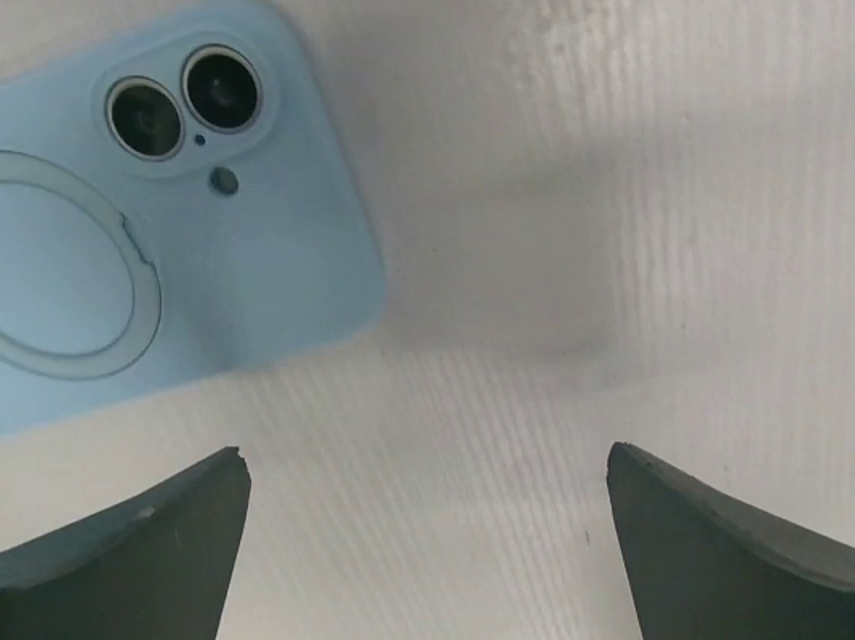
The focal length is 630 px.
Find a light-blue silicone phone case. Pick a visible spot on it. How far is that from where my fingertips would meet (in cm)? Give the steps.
Where the fingertips would meet: pixel (428, 458), depth: about 14.9 cm
Light-blue silicone phone case: pixel (92, 279), depth: about 15.2 cm
Ahead = object depth - fingertip depth = 15.2 - 14.9 = 0.3 cm
Right of the fingertips: about -8.3 cm
Down from the fingertips: about -4.3 cm
Straight-line distance = sqrt(ahead^2 + right^2 + down^2) = sqrt(0.3^2 + (-8.3)^2 + (-4.3)^2) = 9.4 cm
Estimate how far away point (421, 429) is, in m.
0.17
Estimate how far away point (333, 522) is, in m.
0.19
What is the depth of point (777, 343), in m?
0.16
